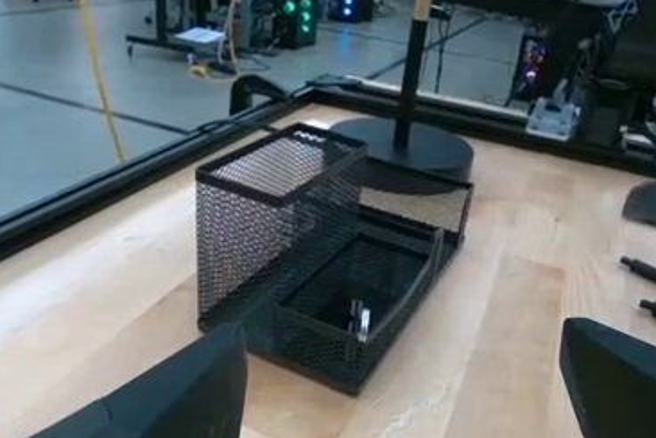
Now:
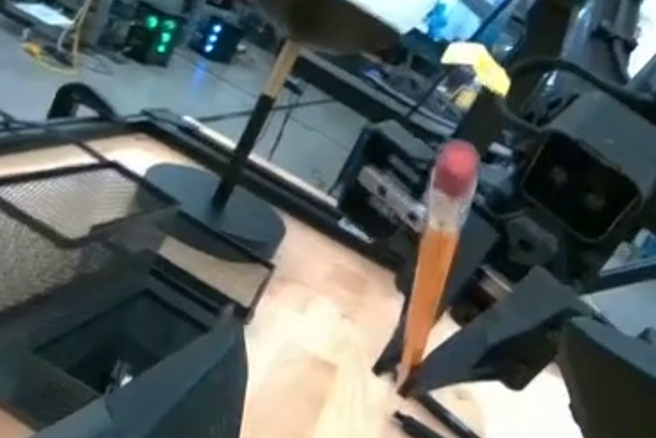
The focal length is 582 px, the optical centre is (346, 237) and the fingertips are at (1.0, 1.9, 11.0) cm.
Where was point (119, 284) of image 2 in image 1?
[334, 234]
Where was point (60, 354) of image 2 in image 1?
[304, 302]
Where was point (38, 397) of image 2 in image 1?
[294, 344]
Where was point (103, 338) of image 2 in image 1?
[336, 281]
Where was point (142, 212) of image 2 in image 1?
[336, 159]
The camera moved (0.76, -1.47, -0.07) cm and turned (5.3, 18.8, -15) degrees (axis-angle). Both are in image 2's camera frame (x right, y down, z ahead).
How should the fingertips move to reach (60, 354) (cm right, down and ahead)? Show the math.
In image 1: (304, 302)
Lens distortion: small
With the camera's turn undone = (304, 302) rotated by (-5.3, -18.8, 15) degrees = (75, 324)
Parallax in y = 324 − 354 = -30 px
Pixels from centre = 324 − 237 = 87 px
Depth = (focal length × move down − pixels from centre × move ahead) / parallax = (582 × (-1.47) − 87 × (-0.07)) / (-30) = (-855.54 − (-6.09)) / (-30) = -849.45 / (-30) = 28.3 cm
Right of the camera ≈ -14.1 cm
Down from the camera ≈ 5.7 cm
Offset = (right, down, depth) − fingertips = (-14.1, 5.7, 28.3) − (1.0, 1.9, 11.0) = (-15.1, 3.8, 17.3) cm
Between the fingers? no
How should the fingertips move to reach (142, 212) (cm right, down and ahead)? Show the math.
In image 1: (336, 159)
Lens distortion: small
With the camera's turn undone = (336, 159) rotated by (-5.3, -18.8, 15) degrees = (155, 185)
Parallax in y = 185 − 212 = -27 px
Pixels from centre = 185 − 237 = -52 px
Depth = (focal length × move down − pixels from centre × move ahead) / parallax = (582 × (-1.47) − (-52) × (-0.07)) / (-27) = (-855.54 − 3.64) / (-27) = -859.18 / (-27) = 31.8 cm
Right of the camera = (x − centre x) × depth / focal length = (142 − 346) × 31.8 / 582 = -11.1 cm
Down from the camera = (y − centre y) × depth / focal length = (212 − 237) × 31.8 / 582 = -1.4 cm
Offset = (right, down, depth) − fingertips = (-11.1, -1.4, 31.8) − (1.0, 1.9, 11.0) = (-12.1, -3.3, 20.8) cm
Between the fingers? no
